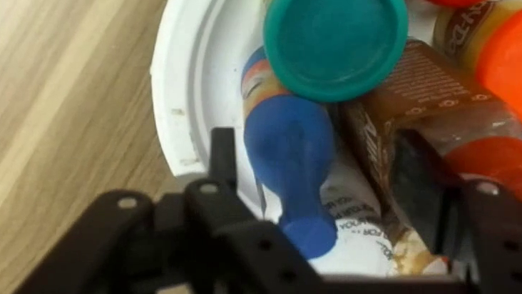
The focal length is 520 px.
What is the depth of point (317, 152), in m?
0.179
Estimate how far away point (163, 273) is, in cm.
11.7
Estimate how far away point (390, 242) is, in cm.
19.5
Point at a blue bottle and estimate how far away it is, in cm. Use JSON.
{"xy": [290, 144], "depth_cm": 17.8}
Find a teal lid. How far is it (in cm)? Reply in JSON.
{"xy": [337, 18], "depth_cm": 18.3}
